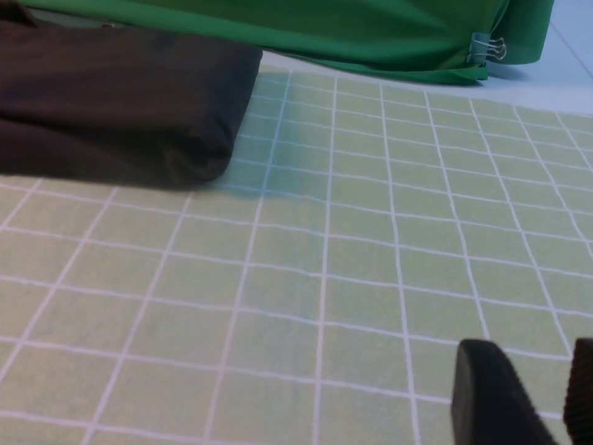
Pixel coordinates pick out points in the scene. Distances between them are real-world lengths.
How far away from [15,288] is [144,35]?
288 mm

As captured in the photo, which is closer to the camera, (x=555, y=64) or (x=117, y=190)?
(x=117, y=190)

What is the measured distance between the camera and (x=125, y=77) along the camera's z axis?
0.420 meters

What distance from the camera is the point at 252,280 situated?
33.3cm

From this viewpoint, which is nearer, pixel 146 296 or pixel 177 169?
pixel 146 296

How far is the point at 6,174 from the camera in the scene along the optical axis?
0.389m

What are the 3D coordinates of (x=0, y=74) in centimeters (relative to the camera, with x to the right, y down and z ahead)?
(-20.5, -10.3, 40.8)

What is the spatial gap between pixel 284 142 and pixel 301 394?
25.5cm

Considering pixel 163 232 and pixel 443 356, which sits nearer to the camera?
pixel 443 356

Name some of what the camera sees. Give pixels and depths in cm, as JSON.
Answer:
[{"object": "shirt", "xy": [82, 105], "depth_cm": 38.8}]

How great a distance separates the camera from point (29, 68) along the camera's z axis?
1.385 feet

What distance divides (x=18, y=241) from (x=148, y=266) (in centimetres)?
7.5

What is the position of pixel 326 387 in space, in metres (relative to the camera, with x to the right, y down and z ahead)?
(0.015, 0.083, 0.278)

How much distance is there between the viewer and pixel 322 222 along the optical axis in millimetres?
389

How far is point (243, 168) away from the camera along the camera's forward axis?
43.6cm

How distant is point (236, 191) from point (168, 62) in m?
0.126

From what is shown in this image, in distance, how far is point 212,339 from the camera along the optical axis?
0.966 ft

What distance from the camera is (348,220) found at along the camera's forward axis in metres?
0.396
